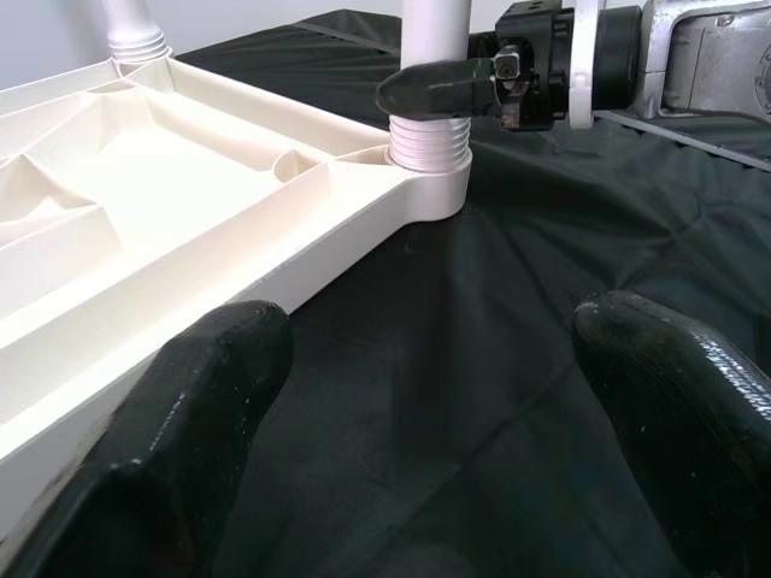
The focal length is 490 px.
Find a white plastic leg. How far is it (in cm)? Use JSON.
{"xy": [135, 36], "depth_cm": 42.2}
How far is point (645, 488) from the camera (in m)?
0.08
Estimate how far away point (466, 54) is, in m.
0.25
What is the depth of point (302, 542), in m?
0.16
